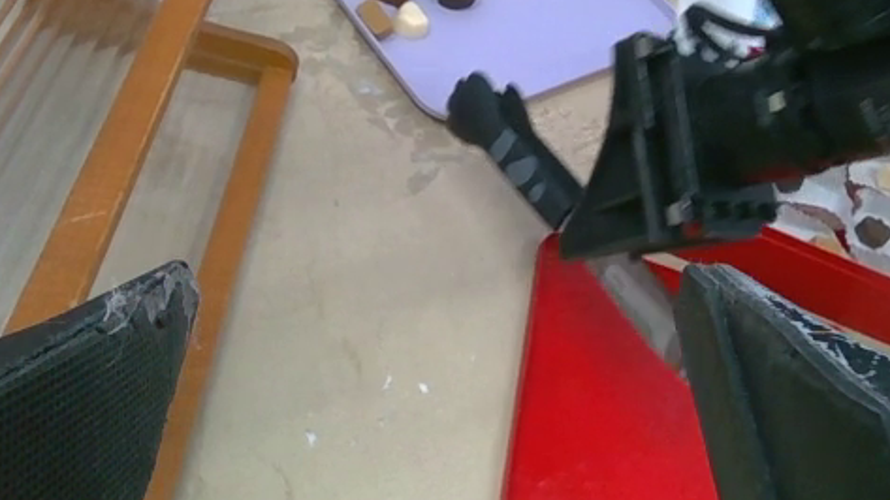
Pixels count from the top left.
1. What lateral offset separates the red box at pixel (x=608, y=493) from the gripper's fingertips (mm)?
Roughly 73 mm right.
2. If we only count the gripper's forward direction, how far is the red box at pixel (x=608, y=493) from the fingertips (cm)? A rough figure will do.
Something like 8 cm.
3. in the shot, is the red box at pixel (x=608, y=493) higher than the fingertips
No.
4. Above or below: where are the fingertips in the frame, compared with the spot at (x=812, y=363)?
In the frame, the fingertips are above the spot at (x=812, y=363).
